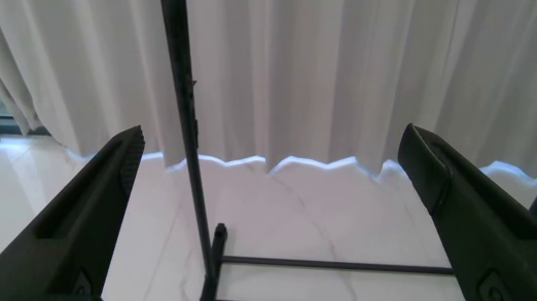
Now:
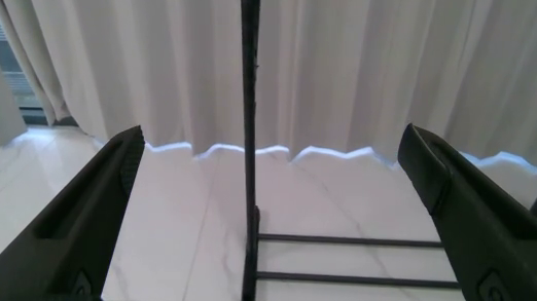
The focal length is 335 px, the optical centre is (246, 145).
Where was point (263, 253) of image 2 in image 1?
[225, 278]
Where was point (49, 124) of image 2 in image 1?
[23, 134]
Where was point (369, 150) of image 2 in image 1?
[353, 160]
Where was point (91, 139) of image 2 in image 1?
[64, 149]
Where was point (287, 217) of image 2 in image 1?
[257, 236]
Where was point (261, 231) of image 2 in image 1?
[226, 253]
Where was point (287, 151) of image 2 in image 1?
[264, 162]
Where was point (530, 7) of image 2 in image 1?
[521, 6]
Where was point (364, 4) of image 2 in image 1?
[338, 6]
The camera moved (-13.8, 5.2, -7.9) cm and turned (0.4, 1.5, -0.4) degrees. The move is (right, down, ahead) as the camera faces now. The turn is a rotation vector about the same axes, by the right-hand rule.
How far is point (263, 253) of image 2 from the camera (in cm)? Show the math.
Same point in image 1: (225, 278)
Lens distortion: small
Without the rotation = (225, 278) rotated by (-0.4, -1.5, 0.4) degrees = (215, 281)
Shift in x = 215 − 263 = -48 px
Pixels from centre = 215 − 246 = -31 px
Depth = (focal length × move right − pixels from centre × move ahead) ÷ shift = (335 × (-13.8) − (-31) × (-7.9)) ÷ (-48) = (-4623 − 244.9) ÷ (-48) = -4867.9 ÷ (-48) = 101.4 cm
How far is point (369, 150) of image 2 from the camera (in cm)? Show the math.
Same point in image 1: (353, 160)
Lens distortion: small
Without the rotation = (353, 160) rotated by (-0.4, -1.5, 0.4) degrees = (343, 163)
Shift in x = 343 − 369 = -26 px
Pixels from centre = 343 − 246 = 97 px
Depth = (focal length × move right − pixels from centre × move ahead) ÷ shift = (335 × (-13.8) − 97 × (-7.9)) ÷ (-26) = (-4623 − (-766.3)) ÷ (-26) = -3856.7 ÷ (-26) = 148.3 cm
